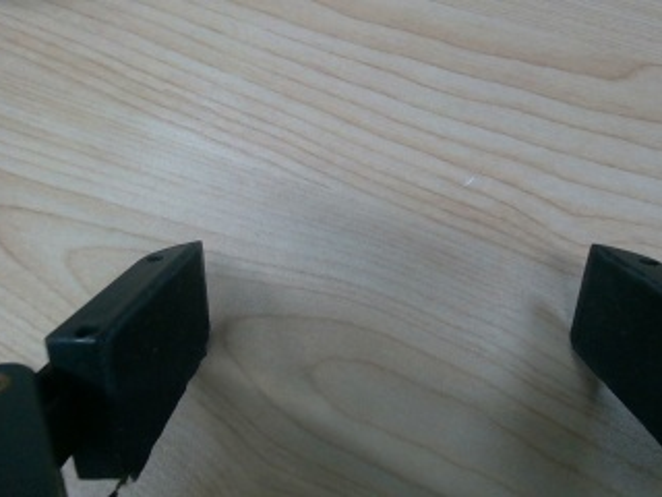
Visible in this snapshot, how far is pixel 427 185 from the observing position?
0.397ft

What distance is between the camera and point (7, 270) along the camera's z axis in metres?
0.12

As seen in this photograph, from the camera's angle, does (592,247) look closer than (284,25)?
Yes

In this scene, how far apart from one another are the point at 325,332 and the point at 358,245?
24 millimetres

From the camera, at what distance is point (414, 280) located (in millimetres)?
110

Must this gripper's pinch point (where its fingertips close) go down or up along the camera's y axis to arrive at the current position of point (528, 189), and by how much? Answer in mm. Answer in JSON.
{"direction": "up", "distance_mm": 22}

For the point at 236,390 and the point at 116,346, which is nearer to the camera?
the point at 116,346

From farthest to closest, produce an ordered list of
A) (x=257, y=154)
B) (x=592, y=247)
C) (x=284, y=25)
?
(x=284, y=25) → (x=257, y=154) → (x=592, y=247)

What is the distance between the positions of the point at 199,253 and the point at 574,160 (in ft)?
0.34

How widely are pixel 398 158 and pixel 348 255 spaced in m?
0.03

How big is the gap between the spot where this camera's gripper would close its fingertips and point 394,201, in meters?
0.02

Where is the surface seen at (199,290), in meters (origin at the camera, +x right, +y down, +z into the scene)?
(-0.025, 0.008, 0.088)

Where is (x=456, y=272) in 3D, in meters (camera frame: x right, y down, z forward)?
(0.031, 0.006, 0.110)

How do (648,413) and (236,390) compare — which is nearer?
(648,413)

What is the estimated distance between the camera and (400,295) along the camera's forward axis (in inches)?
4.30

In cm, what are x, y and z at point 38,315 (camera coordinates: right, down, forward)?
(-7.2, 1.6, 11.2)

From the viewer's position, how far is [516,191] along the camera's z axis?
0.12 meters

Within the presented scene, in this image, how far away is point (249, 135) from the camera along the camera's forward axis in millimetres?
131

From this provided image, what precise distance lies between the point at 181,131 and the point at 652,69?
147 mm

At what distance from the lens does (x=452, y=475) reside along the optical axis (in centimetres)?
9.3

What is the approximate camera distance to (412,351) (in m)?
0.10

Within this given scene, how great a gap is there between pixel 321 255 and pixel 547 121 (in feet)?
0.26

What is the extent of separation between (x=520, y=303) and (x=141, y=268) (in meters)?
0.08

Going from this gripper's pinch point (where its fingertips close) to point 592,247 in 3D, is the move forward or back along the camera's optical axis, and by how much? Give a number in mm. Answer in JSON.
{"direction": "back", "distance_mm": 28}

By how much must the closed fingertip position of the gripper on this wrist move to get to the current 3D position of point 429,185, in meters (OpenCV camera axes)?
(0.014, -0.024, 0.009)

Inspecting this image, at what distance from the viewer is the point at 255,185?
0.405 feet

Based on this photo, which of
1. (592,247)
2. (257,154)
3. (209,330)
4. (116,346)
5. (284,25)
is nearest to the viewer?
(116,346)
